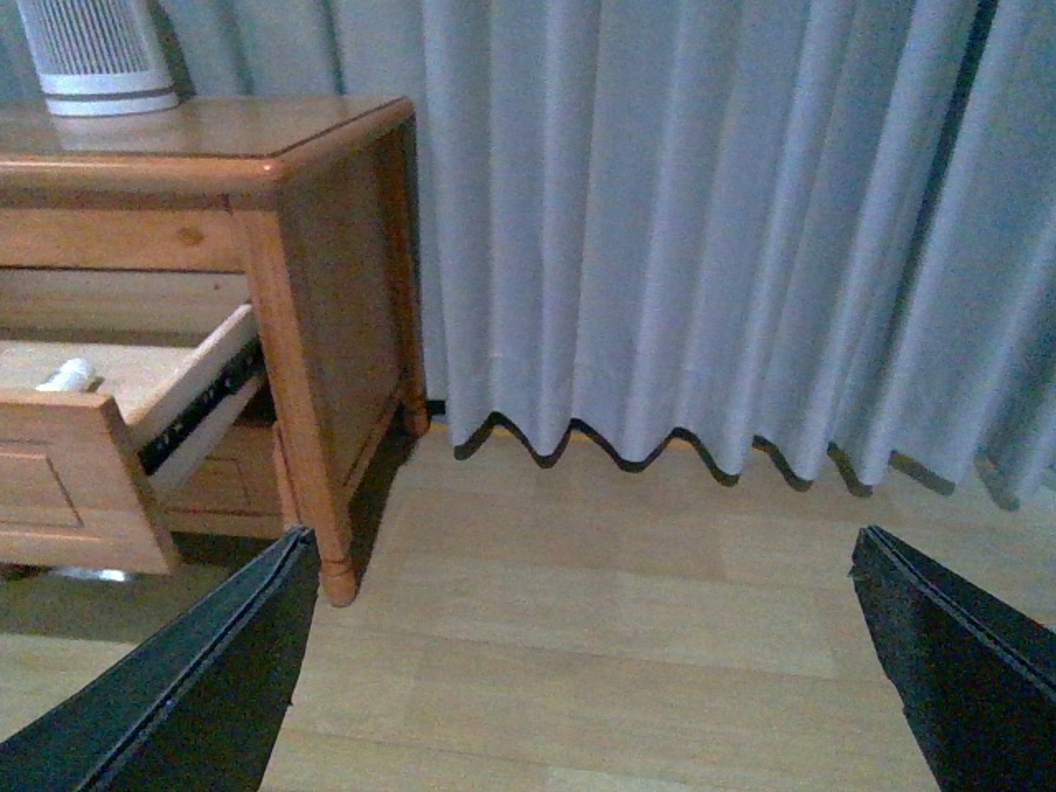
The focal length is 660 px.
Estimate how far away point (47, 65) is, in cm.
66.3
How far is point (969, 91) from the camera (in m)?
0.671
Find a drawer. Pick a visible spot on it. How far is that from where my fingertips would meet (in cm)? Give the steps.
Where the fingertips would meet: pixel (579, 551), depth: about 10.0 cm
Drawer: pixel (93, 231), depth: about 50.0 cm
Forward = object depth - fingertip depth = 50.0 - 10.0 = 40.0 cm
Right of the fingertips: about -34.2 cm
Down from the fingertips: about -15.5 cm
Distance = sqrt(forward^2 + right^2 + down^2) = sqrt(40.0^2 + (-34.2)^2 + (-15.5)^2) = 54.9 cm
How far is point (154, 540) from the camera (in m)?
0.421
